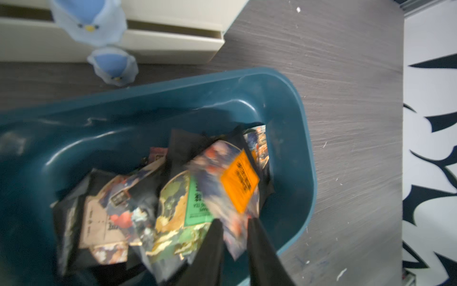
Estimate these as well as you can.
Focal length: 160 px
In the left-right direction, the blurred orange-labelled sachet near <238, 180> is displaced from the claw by 0.006 m to the right.
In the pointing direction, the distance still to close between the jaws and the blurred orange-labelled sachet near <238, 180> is 0.046 m.
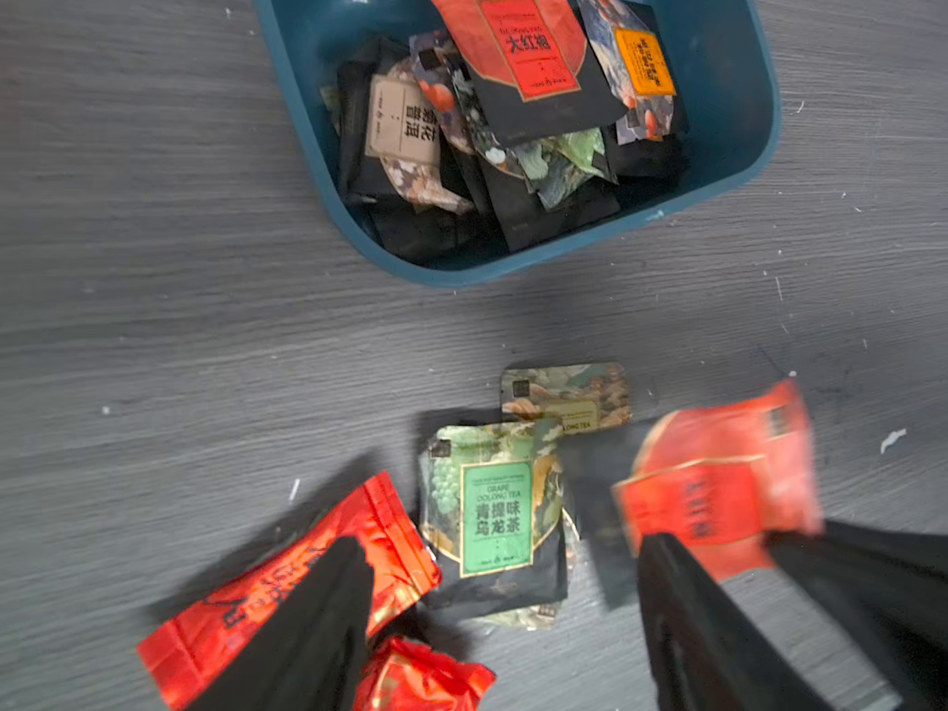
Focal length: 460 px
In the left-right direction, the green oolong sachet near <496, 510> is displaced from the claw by 0.002 m to the right.
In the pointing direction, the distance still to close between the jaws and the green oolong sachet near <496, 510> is 0.100 m.
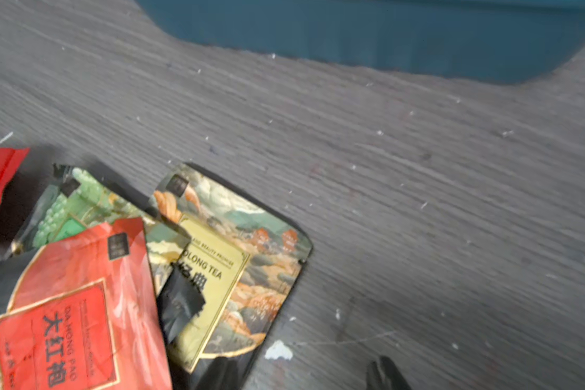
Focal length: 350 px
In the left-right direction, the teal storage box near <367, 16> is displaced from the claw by 0.020 m to the right.
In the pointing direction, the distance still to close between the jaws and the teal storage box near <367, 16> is 0.081 m.
